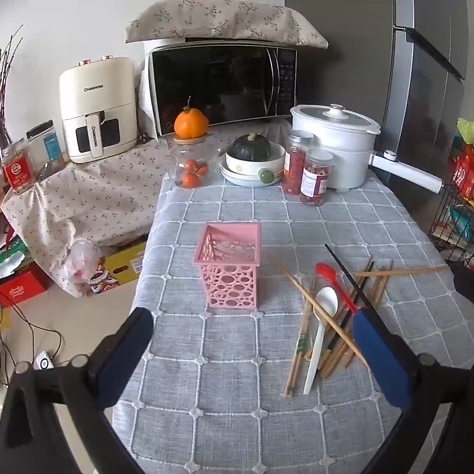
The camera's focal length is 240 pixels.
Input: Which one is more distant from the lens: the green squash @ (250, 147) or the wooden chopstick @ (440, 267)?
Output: The green squash.
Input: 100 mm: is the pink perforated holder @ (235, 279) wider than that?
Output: No.
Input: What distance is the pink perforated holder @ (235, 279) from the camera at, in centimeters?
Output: 28.4 cm.
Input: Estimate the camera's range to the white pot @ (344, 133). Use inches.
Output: 17.7 in.
